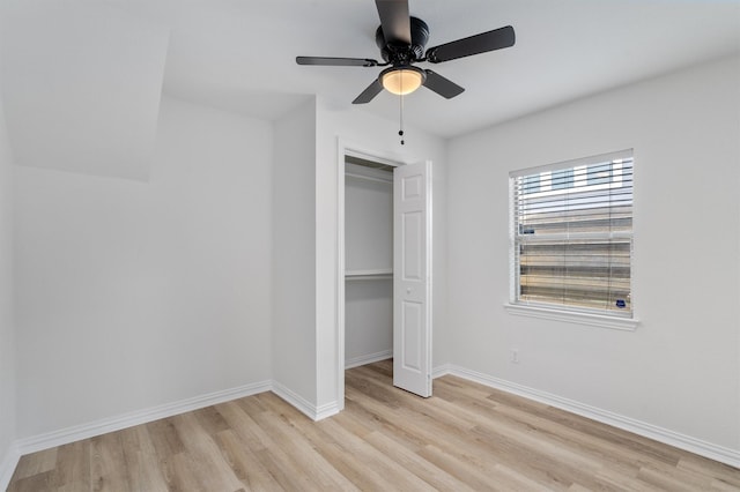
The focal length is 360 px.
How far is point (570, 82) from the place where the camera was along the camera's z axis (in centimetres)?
273

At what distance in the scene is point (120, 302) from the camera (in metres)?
2.78

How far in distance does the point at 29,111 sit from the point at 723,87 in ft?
14.4

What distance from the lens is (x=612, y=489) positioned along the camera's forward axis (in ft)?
6.82

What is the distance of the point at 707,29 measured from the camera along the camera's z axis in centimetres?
208

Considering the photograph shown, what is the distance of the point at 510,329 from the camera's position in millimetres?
3502

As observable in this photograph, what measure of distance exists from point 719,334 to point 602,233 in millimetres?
974

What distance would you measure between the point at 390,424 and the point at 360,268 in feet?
6.29

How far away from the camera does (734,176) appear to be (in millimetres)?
2336

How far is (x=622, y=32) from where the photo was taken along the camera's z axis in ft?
6.95

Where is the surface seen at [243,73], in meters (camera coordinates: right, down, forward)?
(-0.91, -1.24, 2.61)

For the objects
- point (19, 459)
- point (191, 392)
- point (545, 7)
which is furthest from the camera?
point (191, 392)

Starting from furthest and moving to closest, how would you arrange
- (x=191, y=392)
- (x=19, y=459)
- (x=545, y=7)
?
(x=191, y=392), (x=19, y=459), (x=545, y=7)

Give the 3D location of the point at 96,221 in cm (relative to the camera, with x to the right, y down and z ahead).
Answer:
(-202, -18, 270)

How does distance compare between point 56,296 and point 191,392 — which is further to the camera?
point 191,392

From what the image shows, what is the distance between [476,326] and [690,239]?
6.25ft

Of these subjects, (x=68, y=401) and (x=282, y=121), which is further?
(x=282, y=121)

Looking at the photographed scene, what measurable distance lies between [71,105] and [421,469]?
311 centimetres

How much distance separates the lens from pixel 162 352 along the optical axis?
2.95m

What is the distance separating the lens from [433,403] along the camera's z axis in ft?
10.5

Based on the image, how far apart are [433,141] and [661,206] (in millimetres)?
2117

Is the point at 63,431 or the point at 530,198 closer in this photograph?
the point at 63,431

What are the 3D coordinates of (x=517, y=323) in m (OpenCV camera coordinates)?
(1.40, 0.74, 3.45)
